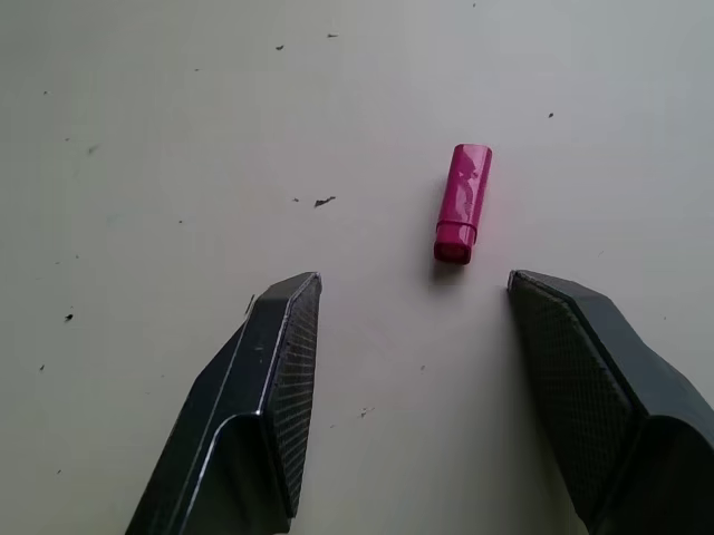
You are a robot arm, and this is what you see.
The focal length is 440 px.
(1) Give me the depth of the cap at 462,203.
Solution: 10.3 centimetres.
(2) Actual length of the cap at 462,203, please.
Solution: 3.1 centimetres.
